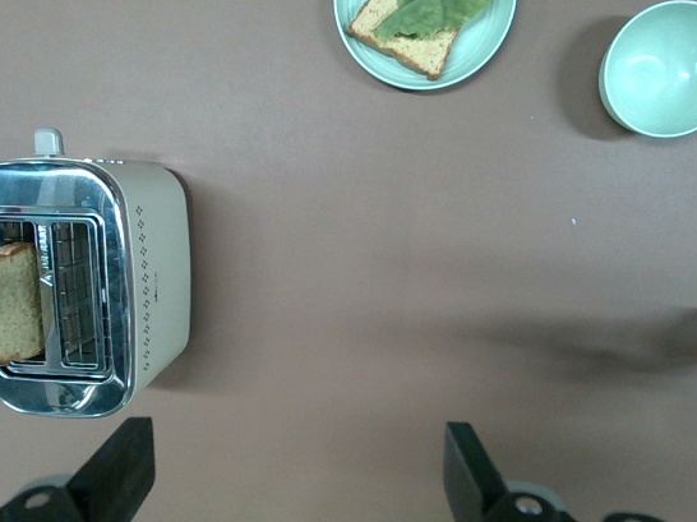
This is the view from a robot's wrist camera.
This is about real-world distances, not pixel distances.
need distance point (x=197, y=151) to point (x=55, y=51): approximately 21.0 cm
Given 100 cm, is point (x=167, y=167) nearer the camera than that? yep
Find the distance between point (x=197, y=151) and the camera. approximately 59.9 cm
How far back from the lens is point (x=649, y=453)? approximately 64.0 cm
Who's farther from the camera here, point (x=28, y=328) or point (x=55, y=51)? point (x=55, y=51)
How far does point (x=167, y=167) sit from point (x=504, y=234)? approximately 42.0 cm
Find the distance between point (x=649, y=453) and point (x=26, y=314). approximately 74.1 cm
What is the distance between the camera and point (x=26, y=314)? approximately 45.8 cm
